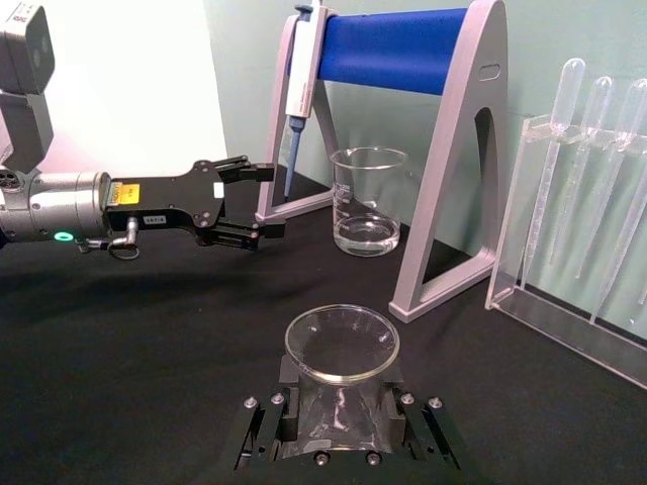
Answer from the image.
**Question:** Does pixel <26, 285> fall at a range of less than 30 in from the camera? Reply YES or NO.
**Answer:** YES

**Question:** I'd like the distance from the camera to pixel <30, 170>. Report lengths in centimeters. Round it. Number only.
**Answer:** 29

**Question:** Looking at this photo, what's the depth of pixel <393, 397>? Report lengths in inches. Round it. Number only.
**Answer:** 6

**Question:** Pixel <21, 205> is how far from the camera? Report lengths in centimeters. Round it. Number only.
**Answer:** 30

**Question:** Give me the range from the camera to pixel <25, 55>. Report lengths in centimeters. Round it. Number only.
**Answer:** 23

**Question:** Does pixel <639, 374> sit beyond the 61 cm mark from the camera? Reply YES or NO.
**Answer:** NO

